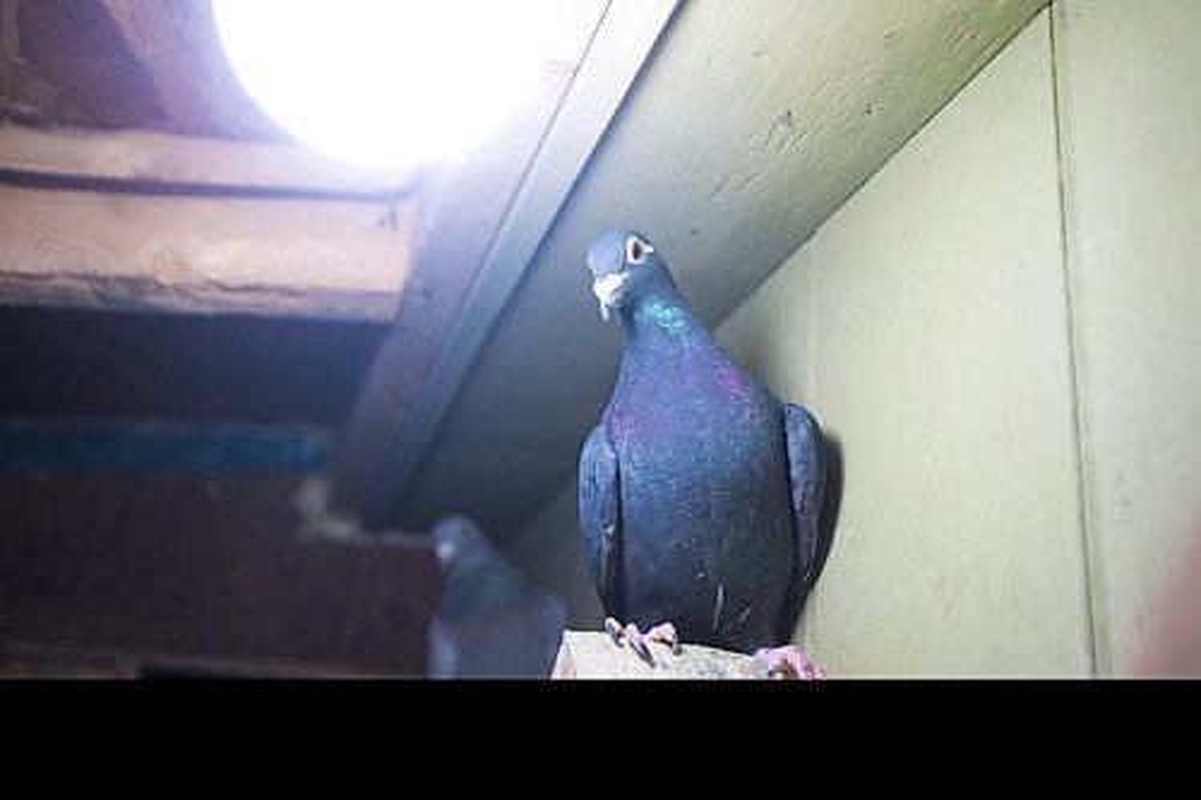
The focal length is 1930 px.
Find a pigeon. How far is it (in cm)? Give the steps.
Pixel: (695, 481)
Endpoints: (628, 231), (772, 673)
Size in the image = √((772 - 628)² + (673 - 231)²) = 465 px
Real size ≈ 26.0 cm
Depth = focal length × real size / size in the image = 1930 × 26.0 / 465 = 107.9 cm
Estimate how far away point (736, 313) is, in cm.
124.0
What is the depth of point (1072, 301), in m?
0.907
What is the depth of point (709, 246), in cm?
119.2
